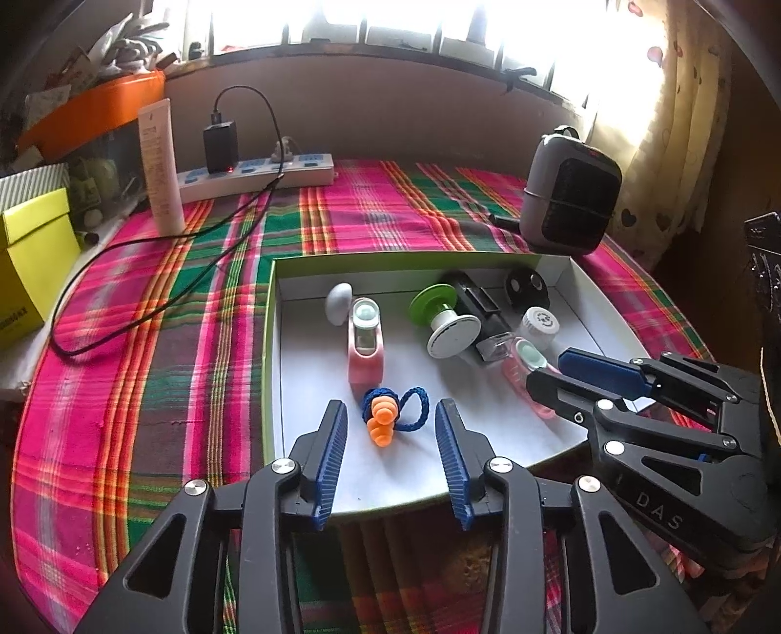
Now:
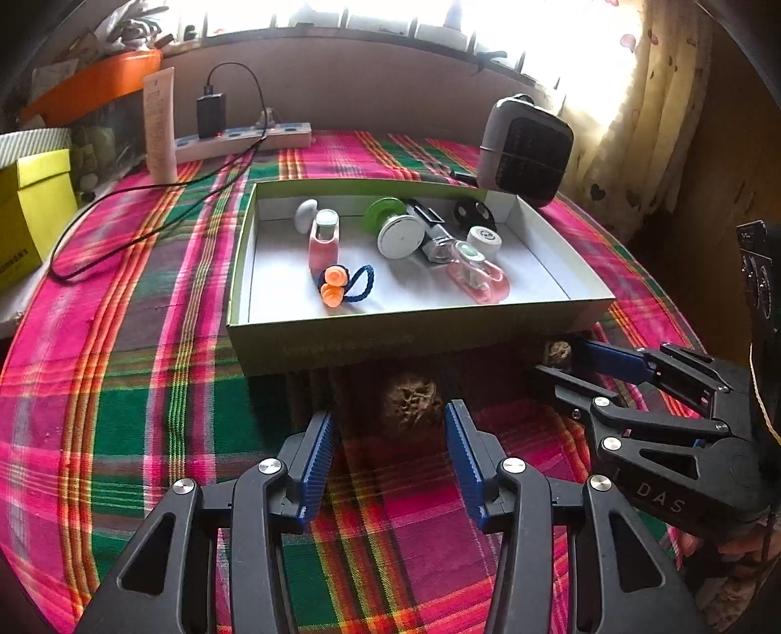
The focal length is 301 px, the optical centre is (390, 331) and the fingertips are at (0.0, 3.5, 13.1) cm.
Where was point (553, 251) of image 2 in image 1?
[606, 323]
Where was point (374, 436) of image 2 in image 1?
[432, 583]
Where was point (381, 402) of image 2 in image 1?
[443, 562]
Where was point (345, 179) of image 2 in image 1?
[383, 252]
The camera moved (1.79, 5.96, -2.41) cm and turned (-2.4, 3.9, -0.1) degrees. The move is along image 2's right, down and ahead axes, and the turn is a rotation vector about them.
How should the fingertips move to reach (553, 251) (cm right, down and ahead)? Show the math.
Match in image 1: (606, 323)
Lens distortion: too large to triangulate
Depth by eye ≈ 22.8 cm
Right of the camera ≈ 14.2 cm
Down from the camera ≈ -7.0 cm
Offset = (right, down, depth) − fingertips = (14.2, -7.0, 22.8) − (0.0, 3.5, 13.1) = (14.2, -10.5, 9.7) cm
Between the fingers? no
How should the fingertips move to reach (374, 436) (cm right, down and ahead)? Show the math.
Match in image 1: (432, 583)
Lens distortion: too large to triangulate
Depth by eye ≈ 12.6 cm
Right of the camera ≈ -0.7 cm
Down from the camera ≈ 4.6 cm
Offset = (right, down, depth) − fingertips = (-0.7, 4.6, 12.6) − (0.0, 3.5, 13.1) = (-0.7, 1.1, -0.5) cm
Between the fingers? yes
